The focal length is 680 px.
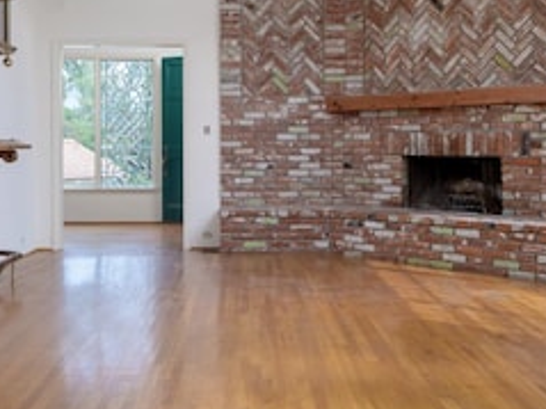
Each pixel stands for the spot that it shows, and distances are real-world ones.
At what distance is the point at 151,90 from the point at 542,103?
518cm

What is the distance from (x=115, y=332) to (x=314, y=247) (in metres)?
3.17

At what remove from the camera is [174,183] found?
28.9 ft

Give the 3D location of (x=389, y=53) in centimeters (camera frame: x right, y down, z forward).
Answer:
(110, -145, 643)

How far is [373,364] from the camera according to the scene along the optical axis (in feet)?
10.6

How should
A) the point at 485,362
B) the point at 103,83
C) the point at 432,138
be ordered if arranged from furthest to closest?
the point at 103,83 > the point at 432,138 > the point at 485,362

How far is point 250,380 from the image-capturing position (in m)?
2.99

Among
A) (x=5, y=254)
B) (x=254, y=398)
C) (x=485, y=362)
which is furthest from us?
(x=5, y=254)

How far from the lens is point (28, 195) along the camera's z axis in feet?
20.6

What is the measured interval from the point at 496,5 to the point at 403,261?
2294mm

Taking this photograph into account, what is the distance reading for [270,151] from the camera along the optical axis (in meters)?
6.75

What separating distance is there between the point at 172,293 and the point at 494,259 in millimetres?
2517

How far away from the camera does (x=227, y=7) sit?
6598mm

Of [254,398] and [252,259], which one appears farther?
[252,259]

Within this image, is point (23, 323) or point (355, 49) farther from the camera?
point (355, 49)

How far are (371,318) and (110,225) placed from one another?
541 cm

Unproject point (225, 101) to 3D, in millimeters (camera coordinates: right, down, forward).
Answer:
(-489, -1042, 6707)

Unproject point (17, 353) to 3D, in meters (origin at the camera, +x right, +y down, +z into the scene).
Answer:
(-1.27, 0.72, 3.36)

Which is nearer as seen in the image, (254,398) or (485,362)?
(254,398)

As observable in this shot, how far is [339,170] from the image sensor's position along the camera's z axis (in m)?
6.73

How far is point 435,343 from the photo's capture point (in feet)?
11.7

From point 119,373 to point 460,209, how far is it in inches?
157

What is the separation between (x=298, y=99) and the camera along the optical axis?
21.9 feet
